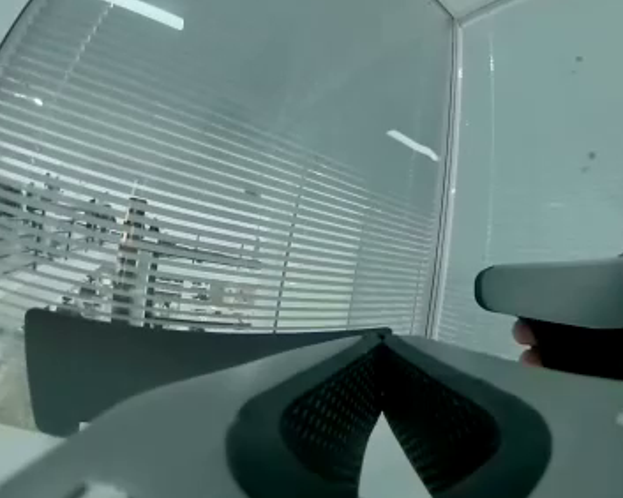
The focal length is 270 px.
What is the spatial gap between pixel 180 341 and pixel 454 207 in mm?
865

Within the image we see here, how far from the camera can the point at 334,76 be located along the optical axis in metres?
0.603

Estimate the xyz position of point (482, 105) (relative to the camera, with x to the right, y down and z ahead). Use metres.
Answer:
(0.602, -0.520, 0.735)

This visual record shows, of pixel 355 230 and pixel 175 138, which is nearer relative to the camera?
pixel 175 138

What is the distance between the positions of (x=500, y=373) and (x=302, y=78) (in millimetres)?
674

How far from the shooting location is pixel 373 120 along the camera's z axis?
67.6cm

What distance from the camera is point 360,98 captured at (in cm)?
64.9

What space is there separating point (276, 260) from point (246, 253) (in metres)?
0.068

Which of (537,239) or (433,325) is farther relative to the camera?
(433,325)

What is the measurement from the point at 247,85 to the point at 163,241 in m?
0.353

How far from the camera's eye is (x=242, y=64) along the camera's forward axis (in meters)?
0.501

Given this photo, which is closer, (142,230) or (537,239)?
(142,230)

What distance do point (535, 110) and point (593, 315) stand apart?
34.92 inches

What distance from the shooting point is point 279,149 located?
567 millimetres

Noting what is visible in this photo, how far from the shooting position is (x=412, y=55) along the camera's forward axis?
28.46 inches

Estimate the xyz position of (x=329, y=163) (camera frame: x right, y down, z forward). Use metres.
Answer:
(0.038, -0.208, 0.629)

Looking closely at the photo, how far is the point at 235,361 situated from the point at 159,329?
0.152 metres

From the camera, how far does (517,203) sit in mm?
623

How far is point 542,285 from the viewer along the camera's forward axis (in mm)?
89

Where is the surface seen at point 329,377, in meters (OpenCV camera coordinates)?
(0.004, 0.041, 0.084)

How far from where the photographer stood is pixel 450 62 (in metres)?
0.827
